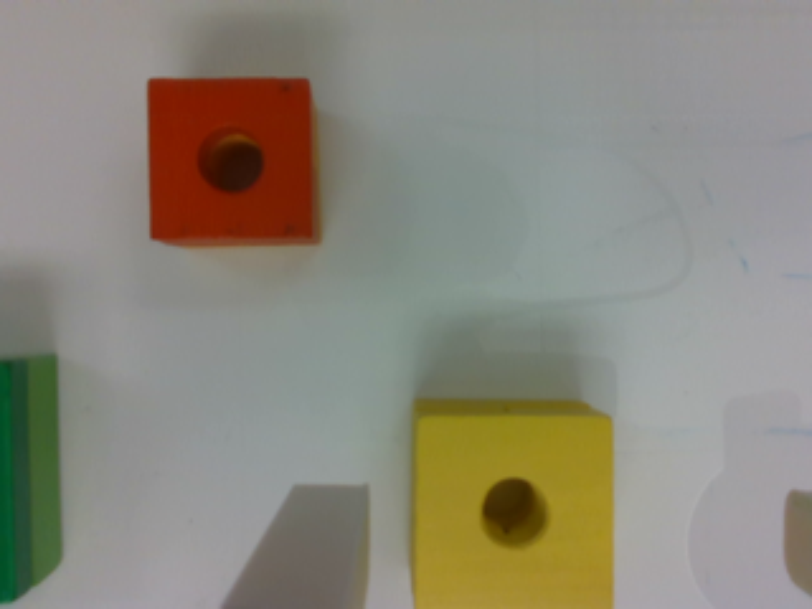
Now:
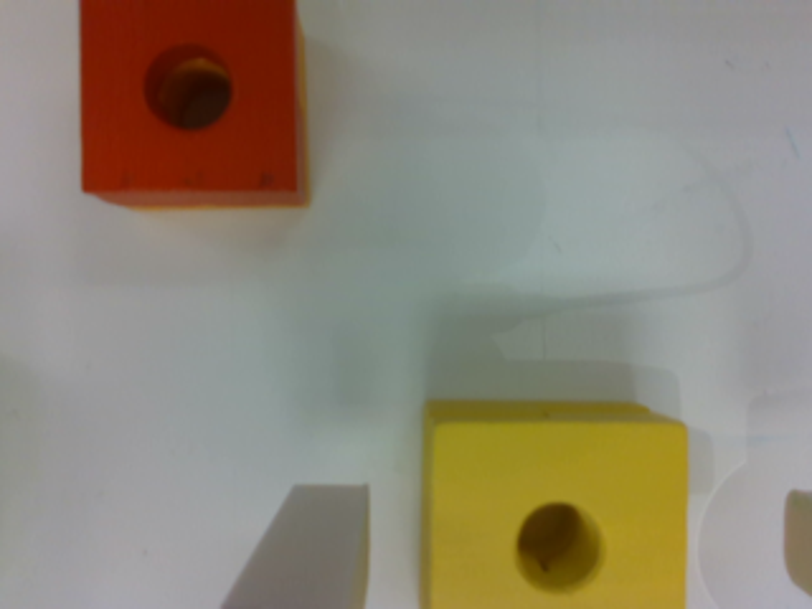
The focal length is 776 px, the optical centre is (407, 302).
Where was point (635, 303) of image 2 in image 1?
[583, 321]
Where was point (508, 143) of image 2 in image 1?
[481, 192]
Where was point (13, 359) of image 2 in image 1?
[88, 365]
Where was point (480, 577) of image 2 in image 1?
[454, 535]
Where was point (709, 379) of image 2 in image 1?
[643, 382]
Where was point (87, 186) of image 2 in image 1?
[154, 235]
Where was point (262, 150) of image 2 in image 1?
[287, 207]
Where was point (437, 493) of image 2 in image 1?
[421, 470]
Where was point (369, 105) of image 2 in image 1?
[369, 163]
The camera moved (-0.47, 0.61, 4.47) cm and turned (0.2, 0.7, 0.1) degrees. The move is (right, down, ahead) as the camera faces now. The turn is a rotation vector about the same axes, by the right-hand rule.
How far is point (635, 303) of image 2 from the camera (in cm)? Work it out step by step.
In image 1: (583, 321)
Lens distortion: small
Corrected for the turn = (583, 321) rotated by (-0.2, -0.7, -0.1) degrees = (573, 323)
Parallax in x = 573 - 635 = -62 px
Pixels from centre = 573 - 407 = 166 px
Depth = (focal length * move right - pixels from centre * move ahead) / parallax = (776 * (-0.47) - 166 * 4.47) / (-62) = (-364.72 - 742.02) / (-62) = -1106.74 / (-62) = 17.9 cm
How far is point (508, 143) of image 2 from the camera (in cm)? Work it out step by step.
In image 1: (481, 192)
Lens distortion: small
Corrected for the turn = (481, 192) rotated by (-0.2, -0.7, -0.1) degrees = (471, 195)
Parallax in y = 195 - 143 = 52 px
Pixels from centre = 195 - 302 = -107 px
Depth = (focal length * move down - pixels from centre * move ahead) / parallax = (776 * 0.61 - (-107) * 4.47) / 52 = (473.36 - (-478.29)) / 52 = 951.65 / 52 = 18.3 cm
